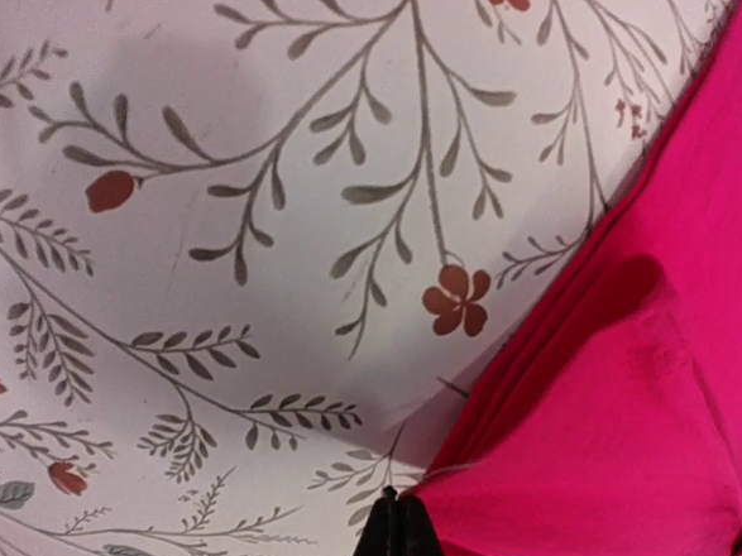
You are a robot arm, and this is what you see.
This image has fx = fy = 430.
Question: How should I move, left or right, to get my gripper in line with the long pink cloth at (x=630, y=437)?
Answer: That's right.

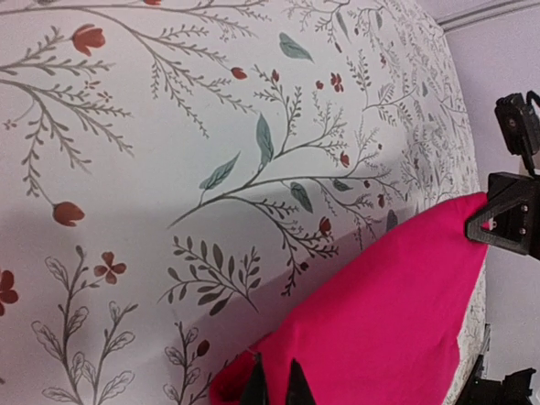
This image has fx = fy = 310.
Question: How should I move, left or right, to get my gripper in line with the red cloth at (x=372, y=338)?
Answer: That's right.

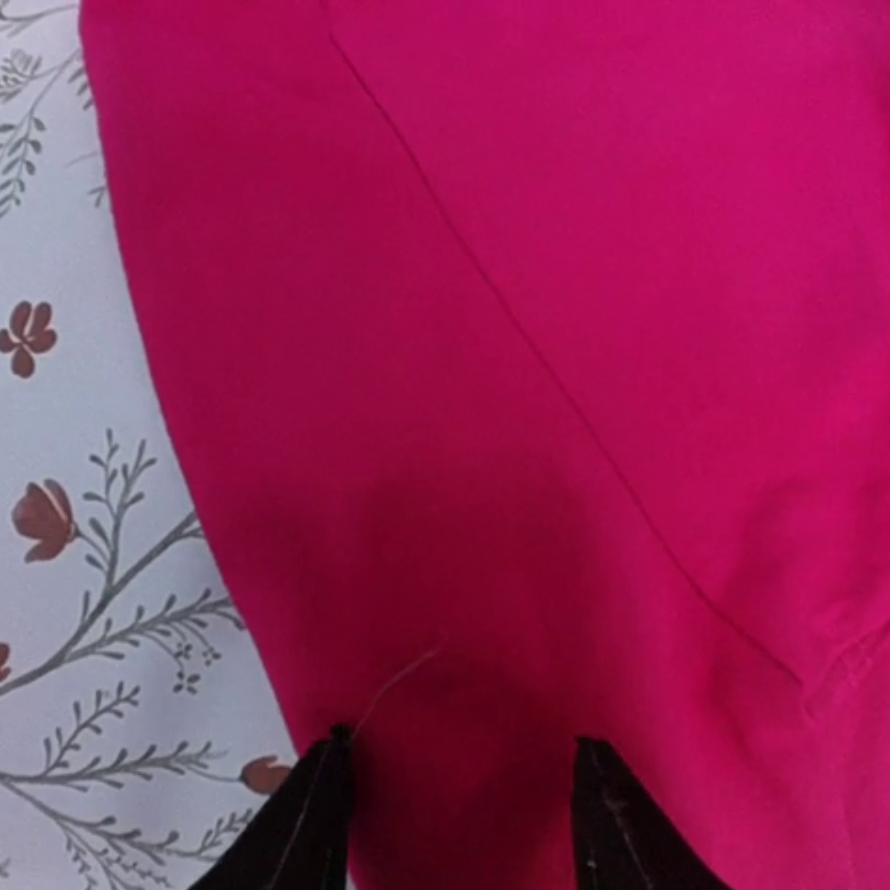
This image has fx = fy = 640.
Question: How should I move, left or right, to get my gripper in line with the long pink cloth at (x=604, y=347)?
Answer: That's right.

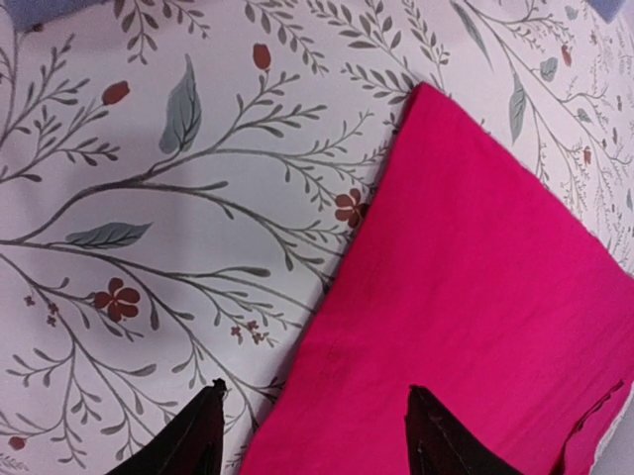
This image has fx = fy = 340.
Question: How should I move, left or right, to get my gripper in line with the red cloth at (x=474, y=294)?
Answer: That's right.

